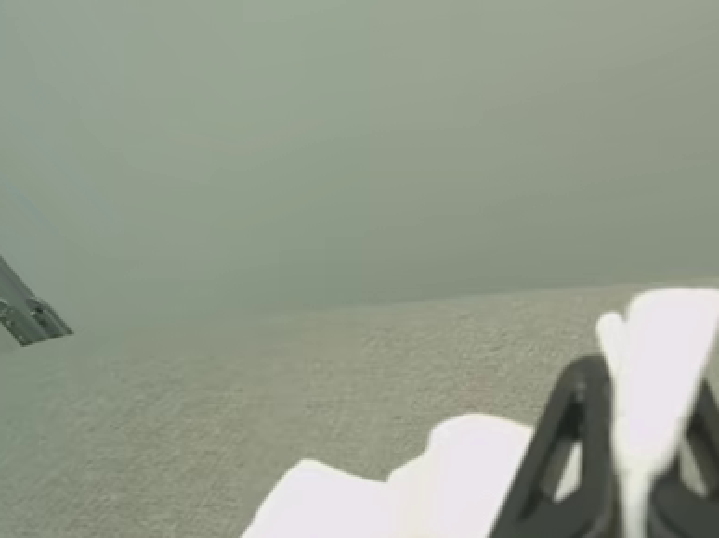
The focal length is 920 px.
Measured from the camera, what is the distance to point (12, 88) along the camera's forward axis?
87.7cm

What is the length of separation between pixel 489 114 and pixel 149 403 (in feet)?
1.061

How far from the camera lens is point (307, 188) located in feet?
2.604

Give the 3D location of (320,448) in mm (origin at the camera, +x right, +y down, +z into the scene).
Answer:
(-13, 67, 358)

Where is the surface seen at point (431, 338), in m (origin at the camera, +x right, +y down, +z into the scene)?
(0.031, 0.029, 0.392)

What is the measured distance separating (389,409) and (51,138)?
626mm

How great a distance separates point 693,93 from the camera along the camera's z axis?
22.40 inches

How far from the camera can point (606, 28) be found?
1.890 feet

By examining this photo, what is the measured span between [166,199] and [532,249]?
34.5 cm

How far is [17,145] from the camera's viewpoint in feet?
3.042

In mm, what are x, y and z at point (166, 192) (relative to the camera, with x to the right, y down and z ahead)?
(-161, -67, 878)

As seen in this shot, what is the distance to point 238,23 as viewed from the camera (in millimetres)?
716

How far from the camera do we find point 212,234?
0.886 metres

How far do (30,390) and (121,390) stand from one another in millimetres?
80

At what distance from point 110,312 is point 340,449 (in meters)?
0.727

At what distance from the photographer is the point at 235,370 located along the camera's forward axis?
450mm

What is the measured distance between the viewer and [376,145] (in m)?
0.730

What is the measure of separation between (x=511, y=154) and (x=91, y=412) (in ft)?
1.107
